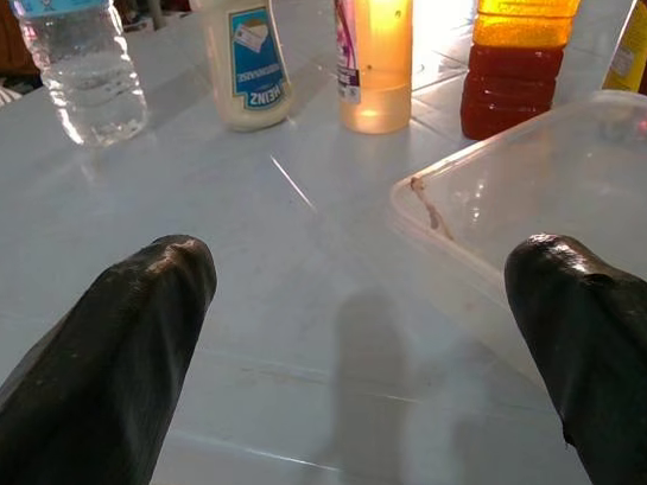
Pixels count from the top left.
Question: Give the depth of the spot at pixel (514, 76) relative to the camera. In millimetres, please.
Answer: It's 292 millimetres away.

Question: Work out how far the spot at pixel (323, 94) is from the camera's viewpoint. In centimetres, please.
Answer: The camera is 41.2 centimetres from the spot at pixel (323, 94).

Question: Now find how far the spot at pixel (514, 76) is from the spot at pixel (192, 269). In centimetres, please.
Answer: They're about 26.8 centimetres apart.

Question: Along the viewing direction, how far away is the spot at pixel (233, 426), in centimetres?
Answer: I'd estimate 17.7 centimetres.

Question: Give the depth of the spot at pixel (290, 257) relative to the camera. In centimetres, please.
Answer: Roughly 24.7 centimetres.

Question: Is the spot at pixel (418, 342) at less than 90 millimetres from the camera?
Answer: no

